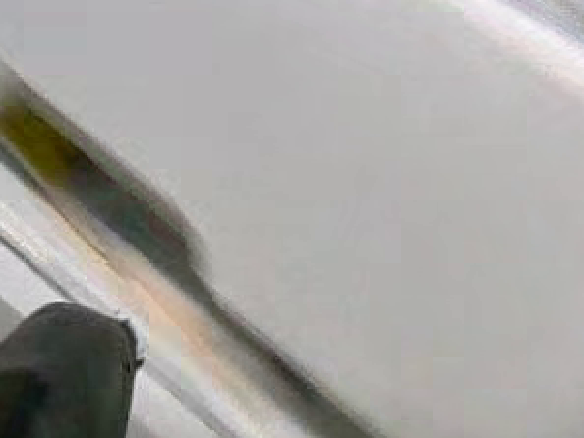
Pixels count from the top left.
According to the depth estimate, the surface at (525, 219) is 7.8 in from the camera.
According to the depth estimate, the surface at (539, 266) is 7.9 in from the camera.
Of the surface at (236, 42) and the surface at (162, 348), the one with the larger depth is the surface at (162, 348).
